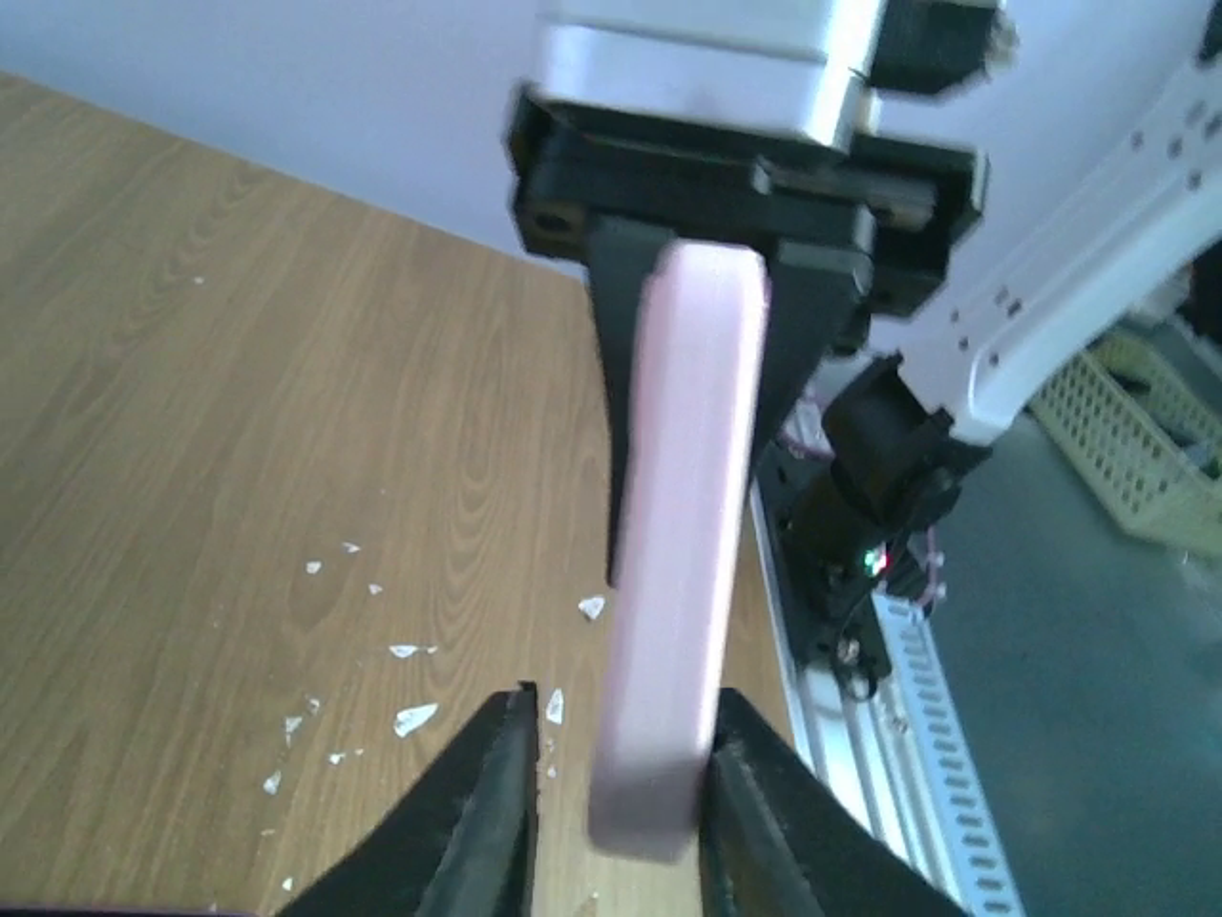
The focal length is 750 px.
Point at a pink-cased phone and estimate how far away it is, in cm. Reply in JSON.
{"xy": [701, 323], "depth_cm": 8.1}
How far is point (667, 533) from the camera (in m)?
0.078
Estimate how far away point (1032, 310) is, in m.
0.377
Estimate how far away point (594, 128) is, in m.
0.118
